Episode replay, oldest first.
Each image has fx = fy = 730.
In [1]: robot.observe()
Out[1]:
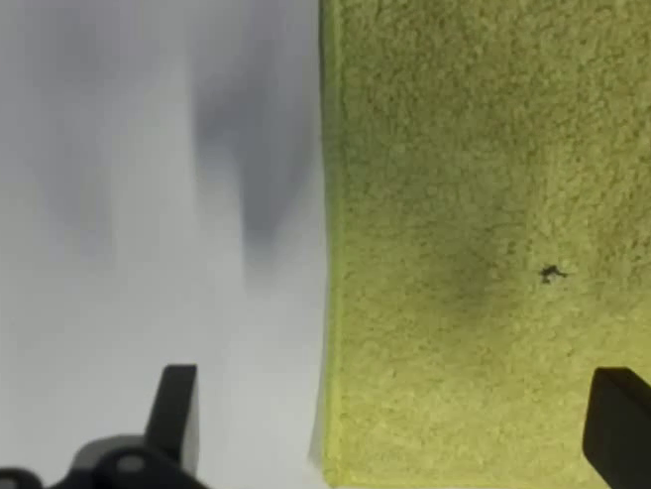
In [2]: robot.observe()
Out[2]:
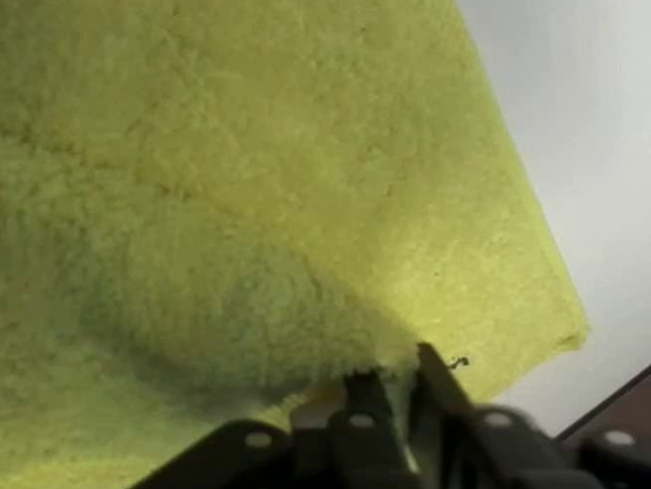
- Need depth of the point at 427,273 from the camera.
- ~0.187 m.
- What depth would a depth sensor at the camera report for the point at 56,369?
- ~0.145 m.
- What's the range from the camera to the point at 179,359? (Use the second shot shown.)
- ~0.153 m.
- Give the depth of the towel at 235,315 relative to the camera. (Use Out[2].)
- ~0.153 m.
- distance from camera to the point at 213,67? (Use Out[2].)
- ~0.144 m.
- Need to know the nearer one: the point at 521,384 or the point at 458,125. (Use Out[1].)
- The point at 458,125.
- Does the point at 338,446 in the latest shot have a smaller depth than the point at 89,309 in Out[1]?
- Yes.
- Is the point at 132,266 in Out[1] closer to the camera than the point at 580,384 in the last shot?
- Yes.
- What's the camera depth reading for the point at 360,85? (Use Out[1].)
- ~0.180 m.
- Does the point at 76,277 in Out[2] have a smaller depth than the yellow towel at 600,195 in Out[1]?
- Yes.
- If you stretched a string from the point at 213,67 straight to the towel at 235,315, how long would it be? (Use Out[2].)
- ~0.051 m.
